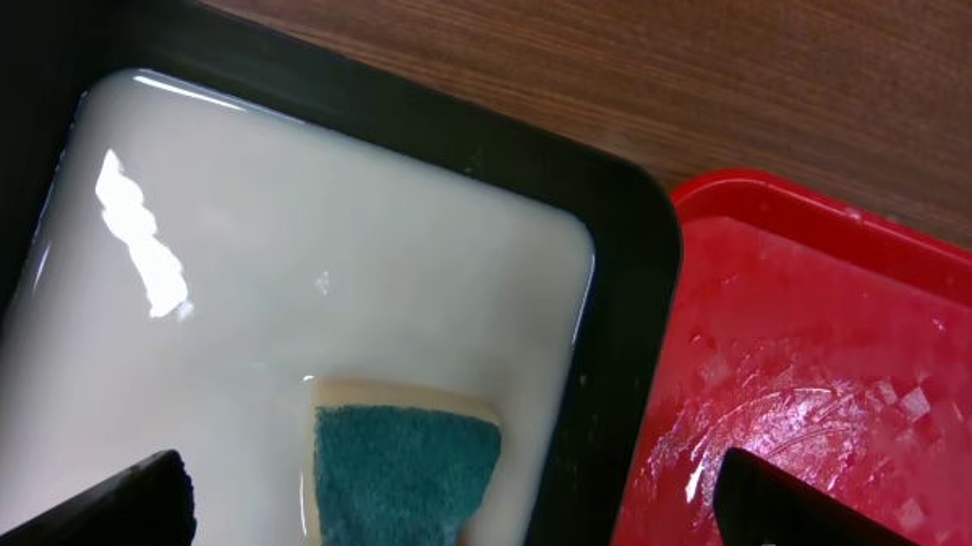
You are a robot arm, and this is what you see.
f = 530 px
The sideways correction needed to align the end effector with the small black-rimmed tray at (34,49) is 0.11 meters to the left.
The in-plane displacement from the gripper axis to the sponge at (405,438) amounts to 0.01 meters to the left and 0.03 meters down.
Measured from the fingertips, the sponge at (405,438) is 0.05 meters away.
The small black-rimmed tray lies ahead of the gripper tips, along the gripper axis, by 0.08 meters.
